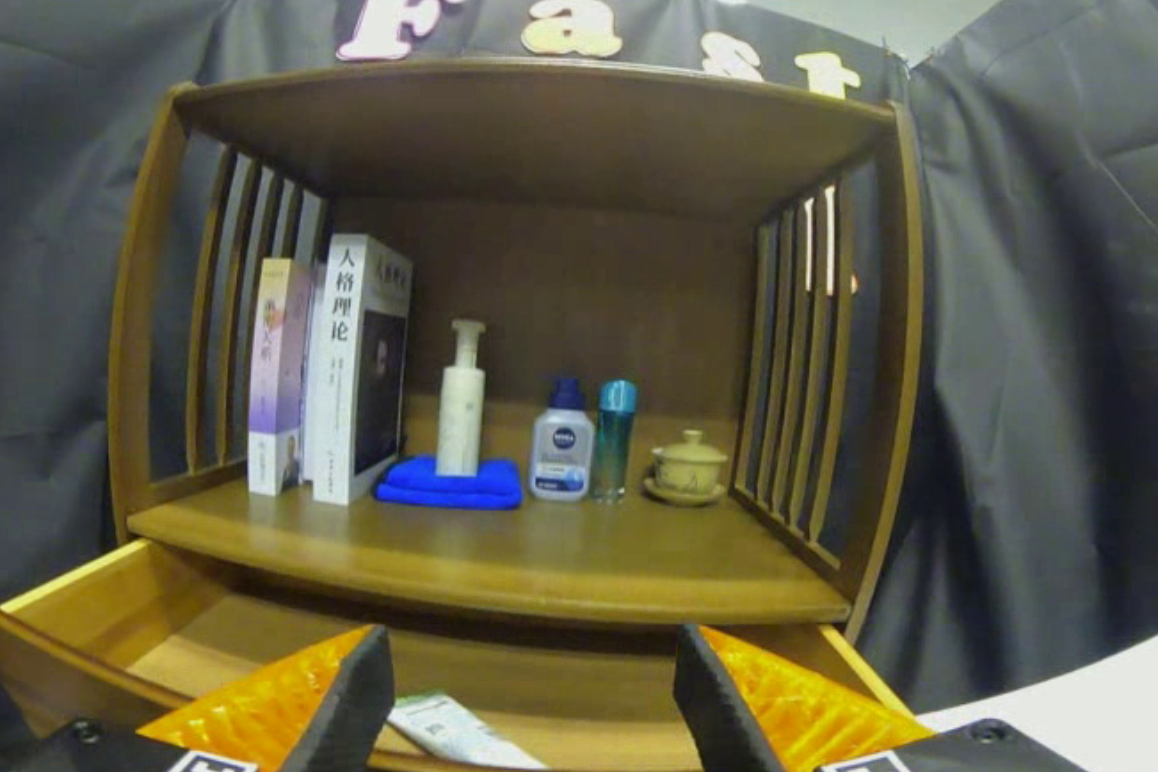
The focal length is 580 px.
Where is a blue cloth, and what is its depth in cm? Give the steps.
Position in the image: (411, 486)
Edge pixels: (383, 480), (520, 485)
Apparent size = √((520 − 383)² + (485 − 480)²) = 137 px
Physical size ≈ 13.1 cm
Distance = focal length × physical size ÷ apparent size = 580 × 13.1 ÷ 137 = 55.5 cm
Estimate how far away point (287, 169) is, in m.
0.536
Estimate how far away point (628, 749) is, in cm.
32.1
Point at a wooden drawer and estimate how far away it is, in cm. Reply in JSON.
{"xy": [143, 628], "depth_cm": 34.2}
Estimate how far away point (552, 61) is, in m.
0.327
